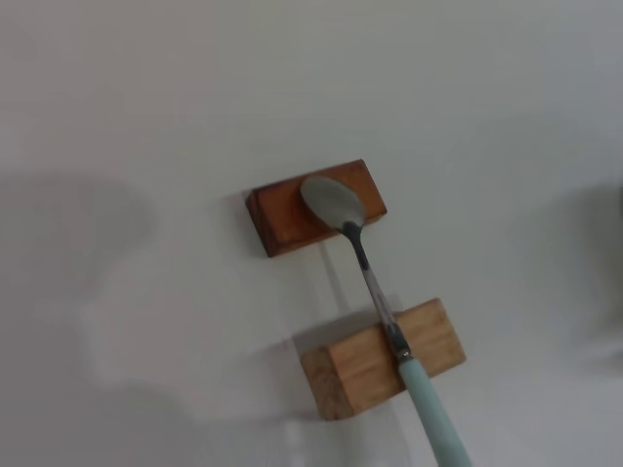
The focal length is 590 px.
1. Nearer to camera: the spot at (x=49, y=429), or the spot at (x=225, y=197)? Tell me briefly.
the spot at (x=49, y=429)
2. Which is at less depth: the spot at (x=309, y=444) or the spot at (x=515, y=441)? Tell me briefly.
That's the spot at (x=309, y=444).
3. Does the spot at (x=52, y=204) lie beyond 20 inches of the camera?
no
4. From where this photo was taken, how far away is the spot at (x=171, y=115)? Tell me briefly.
10.7 inches or so.
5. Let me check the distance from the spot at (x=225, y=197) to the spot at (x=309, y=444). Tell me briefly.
Close to 4.4 inches.
